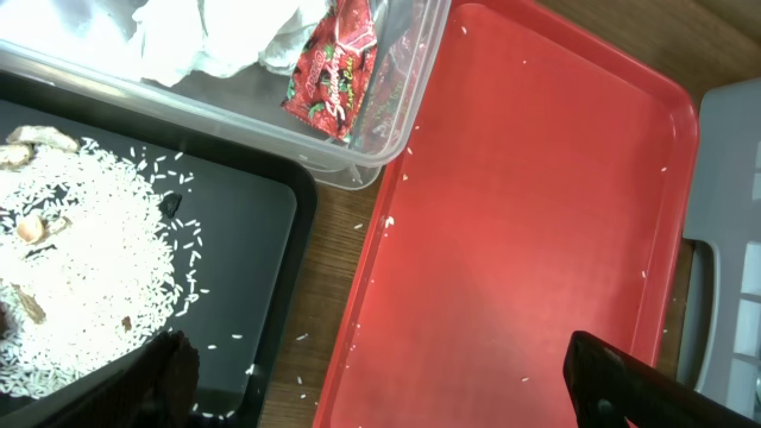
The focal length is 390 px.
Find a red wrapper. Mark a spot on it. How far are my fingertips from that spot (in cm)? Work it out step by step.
Where the fingertips would meet: pixel (378, 352), depth ≈ 9.5 cm
Red wrapper: pixel (337, 60), depth ≈ 27.2 cm
Ahead = object depth - fingertip depth = 27.2 - 9.5 = 17.7 cm
Right of the fingertips ≈ -3.1 cm
Down from the fingertips ≈ -14.4 cm
Total distance = √(ahead² + right² + down²) = √(17.7² + (-3.1)² + (-14.4)²) = 23.0 cm
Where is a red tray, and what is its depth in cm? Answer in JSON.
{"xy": [521, 256], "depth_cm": 33.0}
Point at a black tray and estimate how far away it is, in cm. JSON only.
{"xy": [252, 200], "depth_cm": 26.7}
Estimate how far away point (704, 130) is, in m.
0.39
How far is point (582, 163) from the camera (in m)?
0.35
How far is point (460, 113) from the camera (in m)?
0.32
